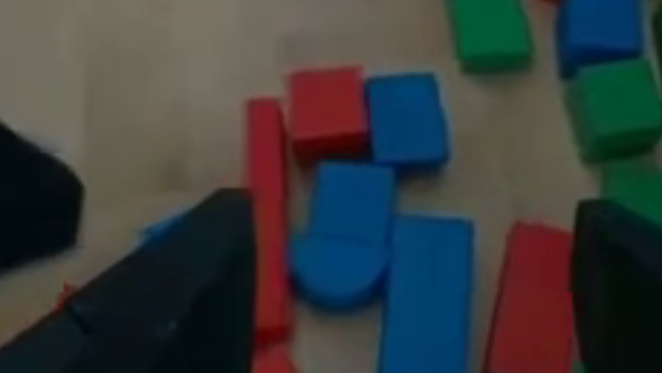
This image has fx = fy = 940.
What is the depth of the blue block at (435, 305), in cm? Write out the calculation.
Actual size ~ 2.9 cm
Endpoints: (390, 302), (470, 309)
Apparent size = sqrt((470 - 390)**2 + (309 - 302)**2) = 80 px
Distance = focal length * actual size / apparent size = 940 * 2.9 / 80 = 34.1 cm
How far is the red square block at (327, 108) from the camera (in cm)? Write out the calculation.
Actual size ~ 3.5 cm
Endpoints: (323, 71), (333, 157)
Apparent size = sqrt((333 - 323)**2 + (157 - 71)**2) = 87 px
Distance = focal length * actual size / apparent size = 940 * 3.5 / 87 = 37.8 cm
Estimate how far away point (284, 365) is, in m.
0.33
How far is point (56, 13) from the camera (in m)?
0.43
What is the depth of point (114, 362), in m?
0.07
